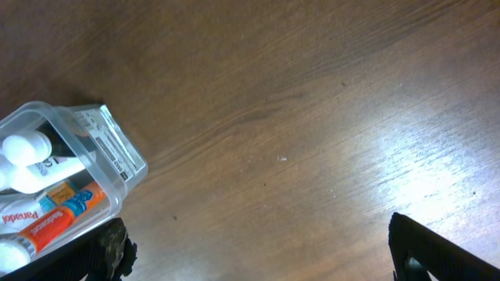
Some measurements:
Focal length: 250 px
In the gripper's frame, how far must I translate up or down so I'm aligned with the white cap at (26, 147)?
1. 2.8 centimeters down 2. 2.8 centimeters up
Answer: 1. 2.8 centimeters down
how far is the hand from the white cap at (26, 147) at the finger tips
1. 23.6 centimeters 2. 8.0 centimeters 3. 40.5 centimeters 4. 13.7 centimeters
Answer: 1. 23.6 centimeters
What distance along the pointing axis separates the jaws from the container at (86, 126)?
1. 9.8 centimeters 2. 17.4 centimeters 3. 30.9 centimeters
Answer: 2. 17.4 centimeters
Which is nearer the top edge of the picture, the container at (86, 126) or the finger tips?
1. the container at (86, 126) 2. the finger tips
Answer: 1. the container at (86, 126)
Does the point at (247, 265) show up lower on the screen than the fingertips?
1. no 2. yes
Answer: 2. yes
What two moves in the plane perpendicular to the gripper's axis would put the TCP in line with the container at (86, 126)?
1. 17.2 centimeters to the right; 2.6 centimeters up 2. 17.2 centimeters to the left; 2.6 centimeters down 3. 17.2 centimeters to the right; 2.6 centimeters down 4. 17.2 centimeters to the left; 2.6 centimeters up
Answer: 2. 17.2 centimeters to the left; 2.6 centimeters down
